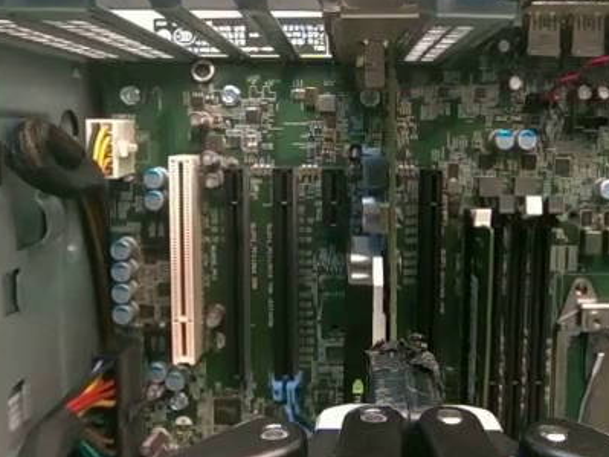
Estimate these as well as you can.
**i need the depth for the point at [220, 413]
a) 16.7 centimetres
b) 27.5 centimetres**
b

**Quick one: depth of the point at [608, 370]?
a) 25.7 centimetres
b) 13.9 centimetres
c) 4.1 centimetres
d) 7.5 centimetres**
a

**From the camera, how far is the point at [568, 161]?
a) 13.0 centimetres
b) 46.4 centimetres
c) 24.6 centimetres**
c

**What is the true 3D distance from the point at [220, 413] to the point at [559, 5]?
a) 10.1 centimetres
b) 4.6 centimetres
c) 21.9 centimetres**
c

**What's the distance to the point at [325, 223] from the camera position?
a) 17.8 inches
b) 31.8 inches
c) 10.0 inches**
c

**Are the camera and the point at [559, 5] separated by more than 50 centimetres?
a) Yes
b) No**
b

